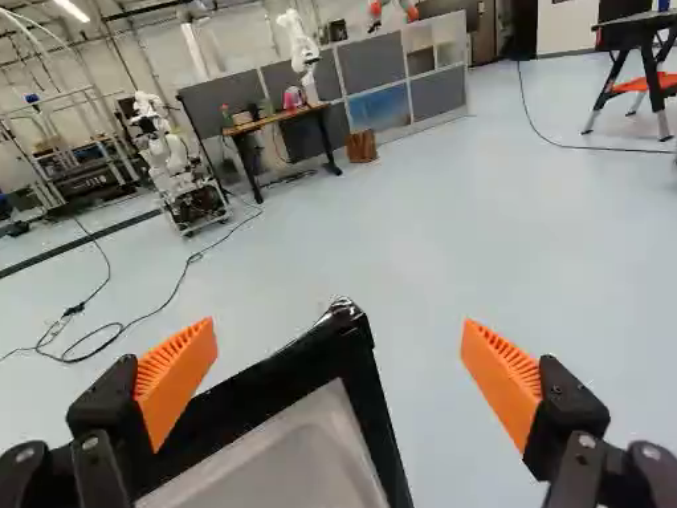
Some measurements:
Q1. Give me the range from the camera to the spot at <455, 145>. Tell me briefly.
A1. The estimated depth of the spot at <455, 145> from the camera is 3319 mm.

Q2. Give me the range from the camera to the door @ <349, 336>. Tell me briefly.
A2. The estimated depth of the door @ <349, 336> from the camera is 226 mm.

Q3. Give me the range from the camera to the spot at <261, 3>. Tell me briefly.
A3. The estimated depth of the spot at <261, 3> from the camera is 6229 mm.

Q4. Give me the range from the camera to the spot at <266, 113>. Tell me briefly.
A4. The estimated depth of the spot at <266, 113> from the camera is 3277 mm.

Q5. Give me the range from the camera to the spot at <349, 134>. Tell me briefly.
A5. The estimated depth of the spot at <349, 134> from the camera is 3817 mm.

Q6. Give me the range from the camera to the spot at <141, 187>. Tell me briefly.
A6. The estimated depth of the spot at <141, 187> from the camera is 5146 mm.

